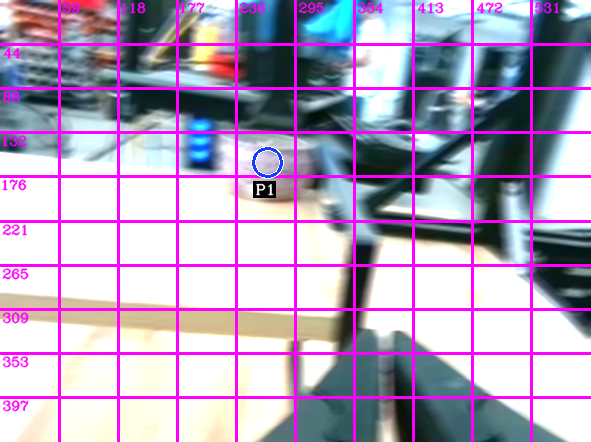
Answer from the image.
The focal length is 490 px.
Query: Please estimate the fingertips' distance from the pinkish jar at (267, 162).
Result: Looks like 8.6 inches.
